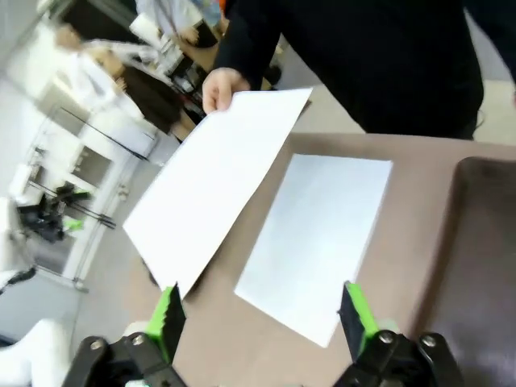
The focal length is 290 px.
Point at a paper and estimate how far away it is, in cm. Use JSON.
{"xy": [310, 246], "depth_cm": 46.4}
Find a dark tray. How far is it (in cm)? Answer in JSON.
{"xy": [470, 302], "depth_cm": 24.9}
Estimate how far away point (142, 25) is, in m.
2.37
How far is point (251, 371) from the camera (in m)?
0.43
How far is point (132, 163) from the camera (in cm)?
384.9
